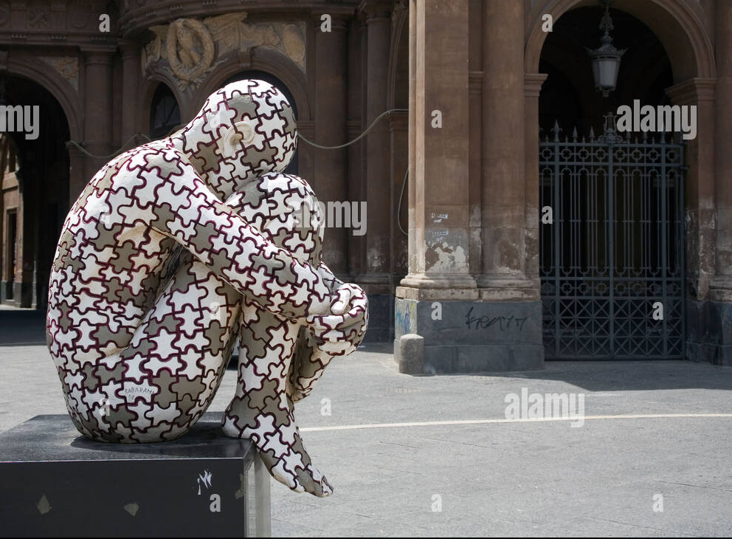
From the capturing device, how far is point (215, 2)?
57.3 feet

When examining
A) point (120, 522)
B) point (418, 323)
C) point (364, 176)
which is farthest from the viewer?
point (364, 176)

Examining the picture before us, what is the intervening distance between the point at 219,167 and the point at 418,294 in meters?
8.44

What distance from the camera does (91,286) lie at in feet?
11.9

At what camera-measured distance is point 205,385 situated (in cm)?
367

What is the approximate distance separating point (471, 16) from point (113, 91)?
978cm

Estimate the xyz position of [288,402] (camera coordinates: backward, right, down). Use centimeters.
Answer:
(-389, -30, 52)

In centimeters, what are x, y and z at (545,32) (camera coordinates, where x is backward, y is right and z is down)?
(-1302, 234, -309)

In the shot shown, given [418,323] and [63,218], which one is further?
[63,218]

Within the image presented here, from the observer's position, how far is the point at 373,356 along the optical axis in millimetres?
14104

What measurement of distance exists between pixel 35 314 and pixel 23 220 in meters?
3.52

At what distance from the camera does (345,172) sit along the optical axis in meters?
17.6

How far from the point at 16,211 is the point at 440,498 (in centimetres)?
2637

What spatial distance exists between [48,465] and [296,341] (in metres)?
1.04

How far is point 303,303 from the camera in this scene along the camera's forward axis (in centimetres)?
361

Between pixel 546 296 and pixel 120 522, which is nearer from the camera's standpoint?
pixel 120 522

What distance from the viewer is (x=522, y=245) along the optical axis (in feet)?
41.2

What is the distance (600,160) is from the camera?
44.5ft

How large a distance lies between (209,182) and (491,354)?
341 inches

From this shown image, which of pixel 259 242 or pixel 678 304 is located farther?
pixel 678 304

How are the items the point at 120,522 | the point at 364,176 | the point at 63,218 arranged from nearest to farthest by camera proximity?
1. the point at 120,522
2. the point at 364,176
3. the point at 63,218

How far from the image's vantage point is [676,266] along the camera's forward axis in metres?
14.0

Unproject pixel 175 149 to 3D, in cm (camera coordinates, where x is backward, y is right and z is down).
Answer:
(-379, -73, -46)
